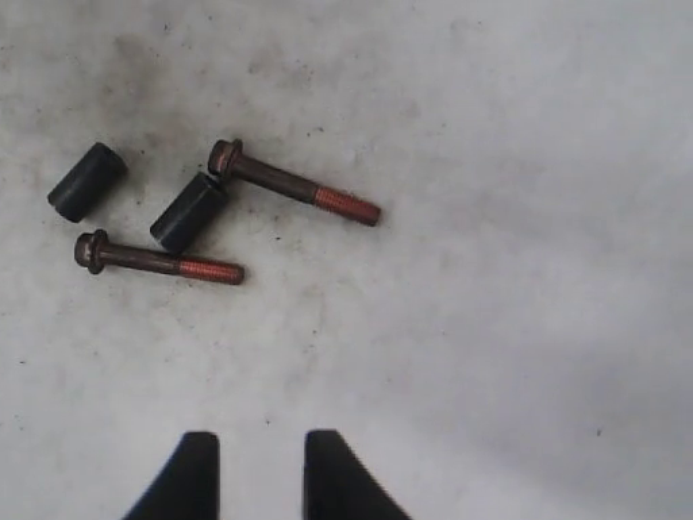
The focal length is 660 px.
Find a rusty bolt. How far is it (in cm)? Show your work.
Location: (228, 162)
Edge pixels: (213, 151), (370, 226)
Apparent size = sqrt((370 - 213)^2 + (226 - 151)^2) = 174 px
True size ≈ 7.2 cm
Depth = focal length * true size / apparent size = 660 * 7.2 / 174 = 27.3 cm
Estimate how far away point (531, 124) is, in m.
0.26
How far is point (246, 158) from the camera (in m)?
0.28
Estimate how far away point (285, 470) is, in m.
0.29
